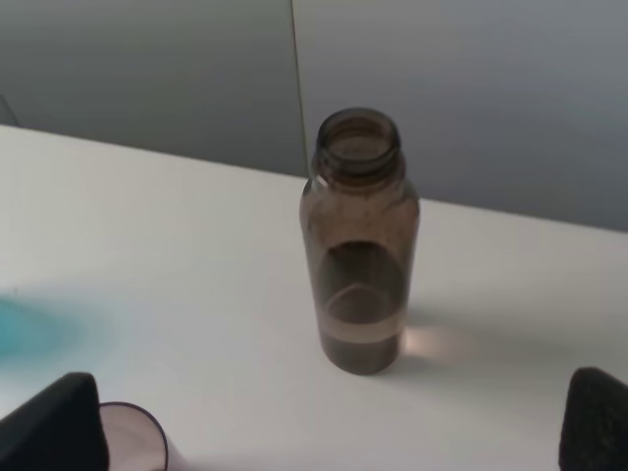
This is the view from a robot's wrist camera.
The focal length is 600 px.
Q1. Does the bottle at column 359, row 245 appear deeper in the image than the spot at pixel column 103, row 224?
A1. Nope

